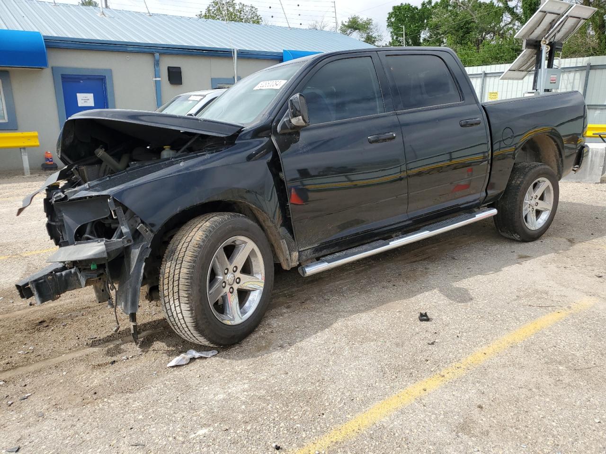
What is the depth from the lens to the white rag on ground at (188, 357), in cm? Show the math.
Edges: (166, 365), (217, 350)
Physical size across the line of sight: about 35.8 cm
Apparent size = sqrt((217 - 166)^2 + (365 - 350)^2) = 53 px
Focal length: about 480 px
Depth = focal length * physical size / apparent size = 480 * 35.8 / 53 = 324.2 cm
